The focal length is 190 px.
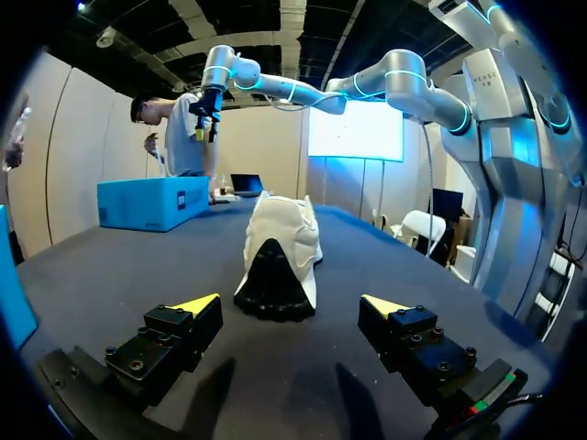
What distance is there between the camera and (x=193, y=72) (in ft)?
10.408

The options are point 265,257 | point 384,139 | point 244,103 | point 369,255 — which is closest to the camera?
point 265,257

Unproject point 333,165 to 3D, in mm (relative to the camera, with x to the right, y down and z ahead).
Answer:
(498, -707, 2221)

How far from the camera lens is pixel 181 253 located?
0.321 metres

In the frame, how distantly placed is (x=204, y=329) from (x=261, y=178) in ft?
7.969

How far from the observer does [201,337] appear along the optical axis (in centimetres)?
7.3

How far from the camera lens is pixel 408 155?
2073mm

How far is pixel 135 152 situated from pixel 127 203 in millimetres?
2408

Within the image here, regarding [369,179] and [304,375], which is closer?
[304,375]

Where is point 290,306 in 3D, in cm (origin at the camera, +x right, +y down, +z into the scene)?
(-0.2, 8.3, 18.4)

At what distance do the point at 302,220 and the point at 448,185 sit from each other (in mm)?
3241

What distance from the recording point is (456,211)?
1699 millimetres

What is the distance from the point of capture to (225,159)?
2347 mm

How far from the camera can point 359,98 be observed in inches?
23.63

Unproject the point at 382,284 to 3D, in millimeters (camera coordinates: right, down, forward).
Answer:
(138, 92, 264)

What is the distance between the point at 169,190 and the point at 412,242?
207.9 cm

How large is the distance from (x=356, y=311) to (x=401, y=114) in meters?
1.972

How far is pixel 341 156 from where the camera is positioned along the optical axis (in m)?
1.907

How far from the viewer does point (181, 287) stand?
0.218m

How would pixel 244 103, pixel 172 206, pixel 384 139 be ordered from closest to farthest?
pixel 172 206, pixel 384 139, pixel 244 103

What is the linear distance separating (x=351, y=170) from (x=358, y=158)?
1.297 feet

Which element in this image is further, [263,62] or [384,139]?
[263,62]

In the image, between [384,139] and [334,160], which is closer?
[384,139]
